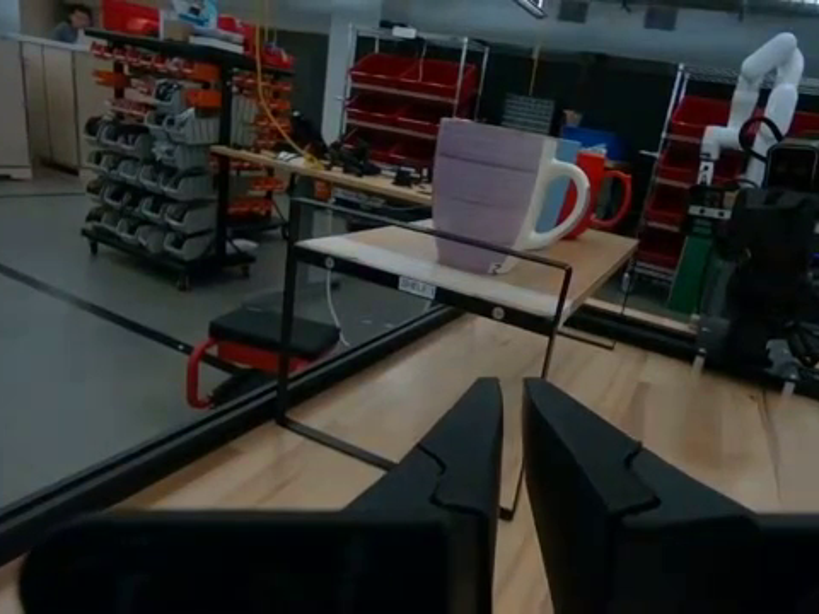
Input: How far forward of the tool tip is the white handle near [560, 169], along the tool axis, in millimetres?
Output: 298 millimetres
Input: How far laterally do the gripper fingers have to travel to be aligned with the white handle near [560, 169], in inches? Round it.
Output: right: 2 inches
